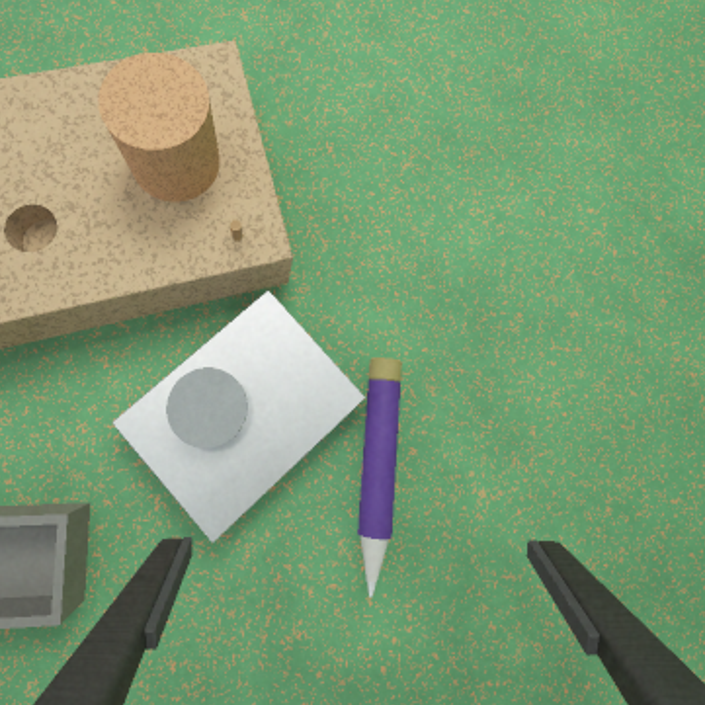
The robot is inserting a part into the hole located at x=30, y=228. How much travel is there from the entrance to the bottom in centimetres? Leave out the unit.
2
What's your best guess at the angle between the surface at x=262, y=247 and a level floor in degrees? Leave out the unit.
0
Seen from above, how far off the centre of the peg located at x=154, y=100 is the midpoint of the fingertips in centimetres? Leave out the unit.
17
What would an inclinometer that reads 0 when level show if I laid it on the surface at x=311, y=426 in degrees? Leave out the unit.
0
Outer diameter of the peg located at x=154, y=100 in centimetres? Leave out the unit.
4
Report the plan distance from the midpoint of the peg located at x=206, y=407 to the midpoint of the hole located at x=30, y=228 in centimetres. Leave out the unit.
12
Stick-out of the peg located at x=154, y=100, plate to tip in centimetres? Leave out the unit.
5
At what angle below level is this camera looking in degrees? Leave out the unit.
78
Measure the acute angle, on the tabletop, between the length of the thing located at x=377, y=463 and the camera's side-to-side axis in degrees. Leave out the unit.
85
